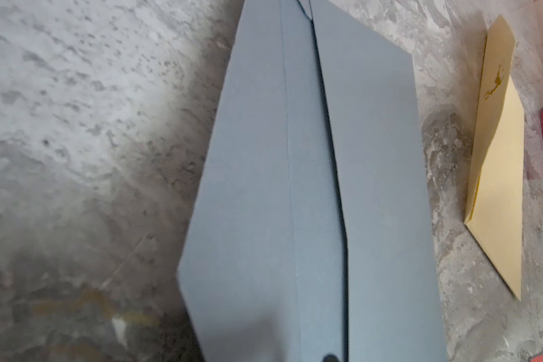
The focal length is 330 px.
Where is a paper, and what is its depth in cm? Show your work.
Location: (494, 190)
Opposite edges: (492, 264), (496, 19)
Size in the image = sqrt((496 - 492)^2 + (264 - 19)^2) = 245 px
Real size: about 21.2 cm
Depth = focal length * real size / size in the image = 330 * 21.2 / 245 = 28.6 cm
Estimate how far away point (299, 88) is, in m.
0.129
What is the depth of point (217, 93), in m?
0.110
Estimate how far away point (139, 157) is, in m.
0.090
